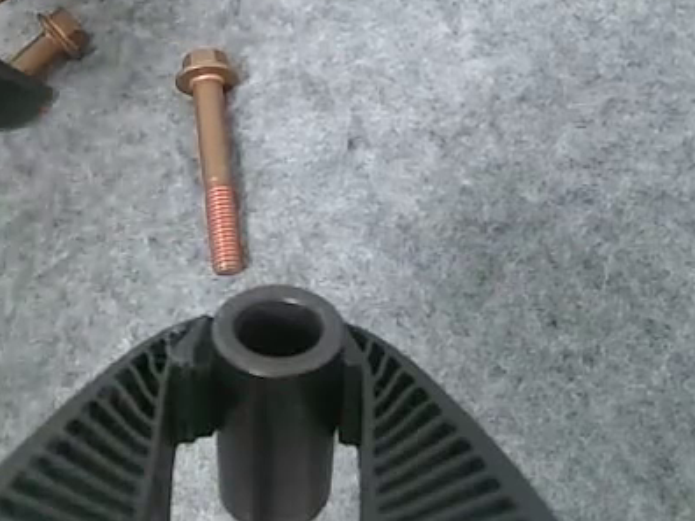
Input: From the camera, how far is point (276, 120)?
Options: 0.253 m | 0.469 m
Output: 0.253 m
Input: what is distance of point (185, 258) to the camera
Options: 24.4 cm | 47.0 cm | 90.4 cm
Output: 24.4 cm
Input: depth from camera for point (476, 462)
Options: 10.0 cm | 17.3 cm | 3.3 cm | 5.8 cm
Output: 10.0 cm
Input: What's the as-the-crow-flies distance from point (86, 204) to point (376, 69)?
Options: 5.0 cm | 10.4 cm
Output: 10.4 cm
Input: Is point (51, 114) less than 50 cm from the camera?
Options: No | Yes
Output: Yes
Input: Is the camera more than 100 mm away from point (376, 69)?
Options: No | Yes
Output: Yes
